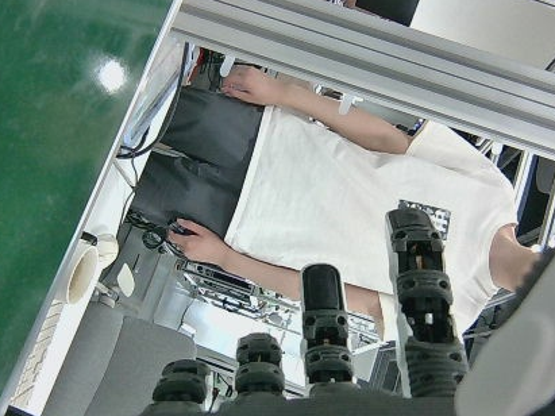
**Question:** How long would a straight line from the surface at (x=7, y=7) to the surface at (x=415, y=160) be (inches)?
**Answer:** 47.3 inches.

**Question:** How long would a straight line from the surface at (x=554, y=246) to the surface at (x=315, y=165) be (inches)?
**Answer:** 48.7 inches.

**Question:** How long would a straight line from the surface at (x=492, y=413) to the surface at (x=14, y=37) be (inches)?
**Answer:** 6.4 inches.

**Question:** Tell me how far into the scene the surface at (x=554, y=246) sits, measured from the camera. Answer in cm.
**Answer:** 8.6 centimeters.

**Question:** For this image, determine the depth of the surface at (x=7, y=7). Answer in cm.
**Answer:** 17.3 centimeters.

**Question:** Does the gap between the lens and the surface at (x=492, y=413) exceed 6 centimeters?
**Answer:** Yes.

